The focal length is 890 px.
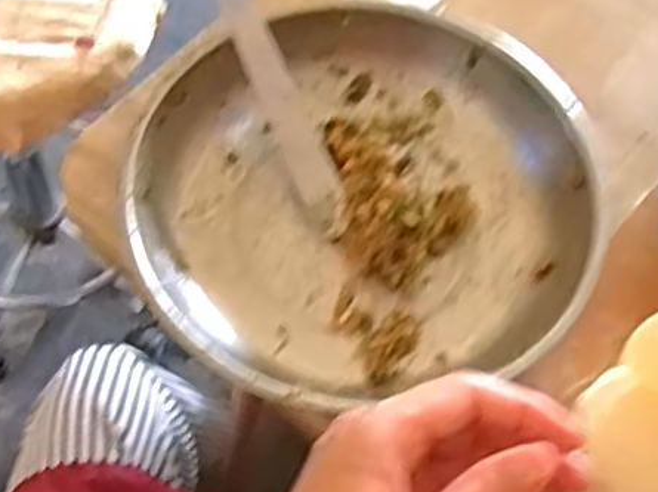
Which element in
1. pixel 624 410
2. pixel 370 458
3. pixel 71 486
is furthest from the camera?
pixel 71 486

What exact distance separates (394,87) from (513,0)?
10.6 centimetres

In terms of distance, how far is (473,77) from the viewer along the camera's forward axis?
48.2cm

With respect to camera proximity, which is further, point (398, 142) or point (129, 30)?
point (129, 30)

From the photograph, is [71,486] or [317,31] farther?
[71,486]

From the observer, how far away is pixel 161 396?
65.6 centimetres

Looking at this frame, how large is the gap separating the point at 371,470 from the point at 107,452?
345 mm

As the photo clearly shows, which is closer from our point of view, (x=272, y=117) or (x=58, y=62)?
(x=272, y=117)

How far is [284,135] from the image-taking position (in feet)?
1.55

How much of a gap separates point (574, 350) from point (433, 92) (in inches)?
6.49

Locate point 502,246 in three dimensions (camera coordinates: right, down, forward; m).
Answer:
(0.088, 0.000, 0.458)

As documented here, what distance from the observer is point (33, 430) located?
609 millimetres

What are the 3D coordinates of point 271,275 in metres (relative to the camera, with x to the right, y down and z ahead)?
(-0.029, 0.015, 0.442)

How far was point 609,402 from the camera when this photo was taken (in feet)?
1.22

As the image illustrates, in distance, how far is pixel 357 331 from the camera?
43.2 centimetres

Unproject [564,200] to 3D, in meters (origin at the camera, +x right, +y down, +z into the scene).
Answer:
(0.115, -0.022, 0.447)

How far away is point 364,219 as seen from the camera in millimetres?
435

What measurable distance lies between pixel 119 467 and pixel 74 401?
0.195 ft

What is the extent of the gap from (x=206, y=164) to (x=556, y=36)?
224mm

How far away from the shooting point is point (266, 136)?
0.47 meters

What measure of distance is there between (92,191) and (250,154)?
0.278 ft

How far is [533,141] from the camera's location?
1.517ft

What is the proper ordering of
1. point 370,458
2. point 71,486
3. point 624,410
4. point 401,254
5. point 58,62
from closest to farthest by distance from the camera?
1. point 370,458
2. point 624,410
3. point 401,254
4. point 71,486
5. point 58,62
